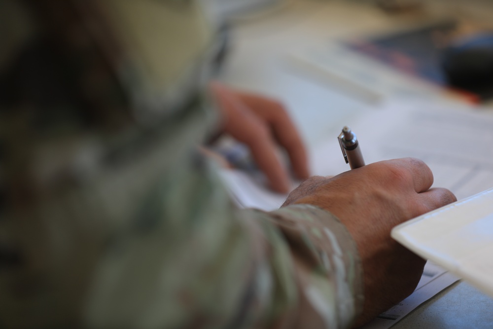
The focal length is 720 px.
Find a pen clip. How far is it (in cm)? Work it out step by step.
Pixel: (342, 147)
Edge pixels: (340, 132), (346, 163)
Size in pixels = sqrt((346 - 340)^2 + (163 - 132)^2) = 32 px
Real size: about 2.7 cm
Distance = focal length * real size / size in pixels = 720 * 2.7 / 32 = 60.8 cm
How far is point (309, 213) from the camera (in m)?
0.572
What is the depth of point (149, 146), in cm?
46.8
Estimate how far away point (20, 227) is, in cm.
45.6
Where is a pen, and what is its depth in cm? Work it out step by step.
Pixel: (351, 148)
Edge pixels: (343, 127), (357, 167)
Size in pixels = sqrt((357 - 343)^2 + (167 - 127)^2) = 42 px
Real size: about 3.6 cm
Distance = focal length * real size / size in pixels = 720 * 3.6 / 42 = 61.7 cm
